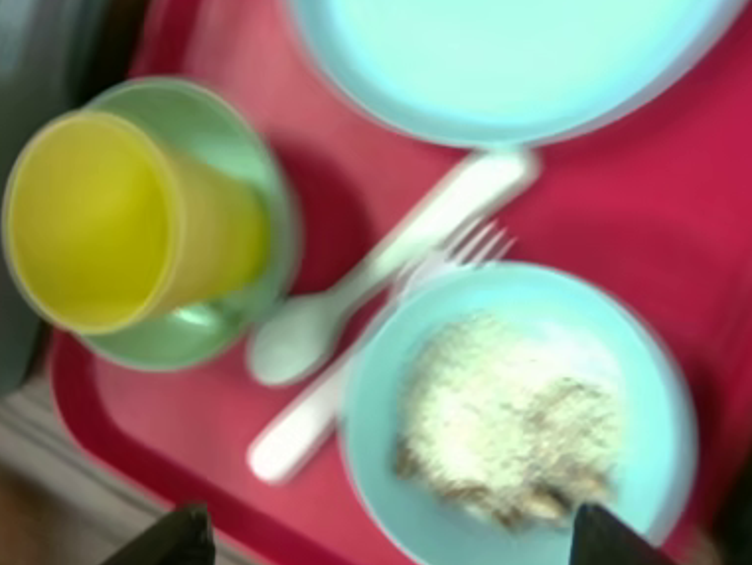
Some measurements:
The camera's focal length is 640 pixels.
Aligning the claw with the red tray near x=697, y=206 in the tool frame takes 11.7 centimeters right and 0.1 centimeters up.
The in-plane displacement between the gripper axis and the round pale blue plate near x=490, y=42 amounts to 4.0 centimeters right and 5.7 centimeters up.
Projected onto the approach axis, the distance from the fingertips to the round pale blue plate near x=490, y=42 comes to 21.1 centimeters.
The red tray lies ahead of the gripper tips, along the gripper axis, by 16.6 centimeters.
